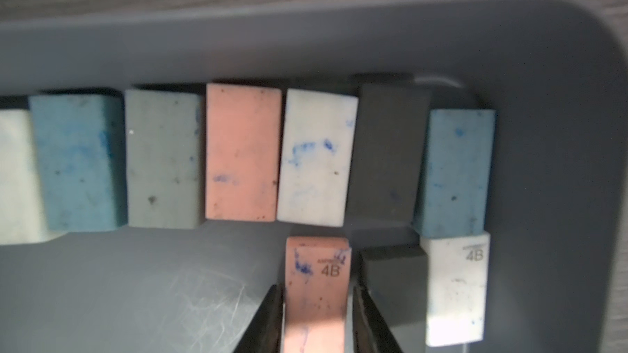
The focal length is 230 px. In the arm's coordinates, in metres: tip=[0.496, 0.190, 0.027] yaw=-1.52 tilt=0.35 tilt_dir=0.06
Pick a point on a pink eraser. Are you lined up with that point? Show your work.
Pink eraser: at (315, 309)
Going straight down, the gripper lands at: (324, 295)
Offset right in the image: about -0.004 m
Offset up in the image: about 0.002 m
Image right, in the arm's axes = (cos(yaw), sin(yaw)) = (cos(-1.52), sin(-1.52)) = (0.051, -0.999)
Image up, in the arm's axes = (-sin(yaw), cos(yaw)) = (0.999, 0.051)
Move = offset right * image right + offset up * image up = -0.004 * (0.051, -0.999) + 0.002 * (0.999, 0.051) = (0.002, 0.004) m
Goal = tip + move = (0.496, 0.190) + (0.002, 0.004) = (0.498, 0.194) m
Distance to move = sqrt(0.002^2 + 0.004^2) = 0.004 m
Lined up (within 0.02 m)? 0.004 < 0.02, so yes
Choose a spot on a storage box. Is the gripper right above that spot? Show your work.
Storage box: at (126, 295)
Going straight down, the gripper lands at: (324, 295)
Offset right in the image: about -0.083 m
Offset up in the image: about -0.003 m
Image right, in the arm's axes = (cos(yaw), sin(yaw)) = (cos(-1.52), sin(-1.52)) = (0.051, -0.999)
Image up, in the arm's axes = (-sin(yaw), cos(yaw)) = (0.999, 0.051)
Move = offset right * image right + offset up * image up = -0.083 * (0.051, -0.999) + (-0.003) * (0.999, 0.051) = (-0.007, 0.083) m
Goal = tip + move = (0.496, 0.190) + (-0.007, 0.083) = (0.489, 0.273) m
Distance to move = sqrt((-0.007)^2 + 0.083^2) = 0.083 m
Lined up (within 0.02 m)? 0.083 >= 0.02, so no
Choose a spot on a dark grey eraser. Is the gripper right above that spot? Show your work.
Dark grey eraser: at (394, 277)
Going straight down, the gripper lands at: (324, 295)
Offset right in the image: about 0.027 m
Offset up in the image: about 0.010 m
Image right, in the arm's axes = (cos(yaw), sin(yaw)) = (cos(-1.52), sin(-1.52)) = (0.051, -0.999)
Image up, in the arm's axes = (-sin(yaw), cos(yaw)) = (0.999, 0.051)
Move = offset right * image right + offset up * image up = 0.027 * (0.051, -0.999) + 0.010 * (0.999, 0.051) = (0.011, -0.026) m
Goal = tip + move = (0.496, 0.190) + (0.011, -0.026) = (0.507, 0.164) m
Distance to move = sqrt(0.011^2 + (-0.026)^2) = 0.028 m
Lined up (within 0.02 m)? 0.028 >= 0.02, so no
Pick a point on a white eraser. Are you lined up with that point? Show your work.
White eraser: at (455, 288)
Going straight down, the gripper lands at: (324, 295)
Offset right in the image: about 0.051 m
Offset up in the image: about 0.004 m
Image right, in the arm's axes = (cos(yaw), sin(yaw)) = (cos(-1.52), sin(-1.52)) = (0.051, -0.999)
Image up, in the arm's axes = (-sin(yaw), cos(yaw)) = (0.999, 0.051)
Move = offset right * image right + offset up * image up = 0.051 * (0.051, -0.999) + 0.004 * (0.999, 0.051) = (0.007, -0.051) m
Goal = tip + move = (0.496, 0.190) + (0.007, -0.051) = (0.503, 0.139) m
Distance to move = sqrt(0.007^2 + (-0.051)^2) = 0.051 m
Lined up (within 0.02 m)? 0.051 >= 0.02, so no
